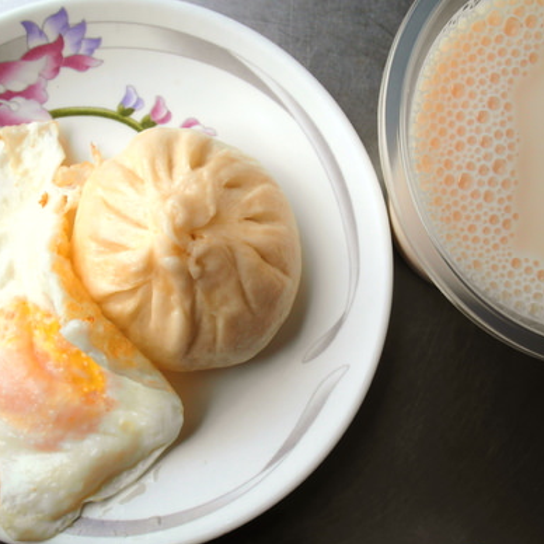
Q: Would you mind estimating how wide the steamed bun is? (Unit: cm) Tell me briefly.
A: About 7.6 centimetres across.
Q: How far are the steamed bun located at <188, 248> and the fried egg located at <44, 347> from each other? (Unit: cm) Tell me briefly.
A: Estimated: 5.7 centimetres.
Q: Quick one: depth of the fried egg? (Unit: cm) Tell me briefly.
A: 23.1 centimetres.
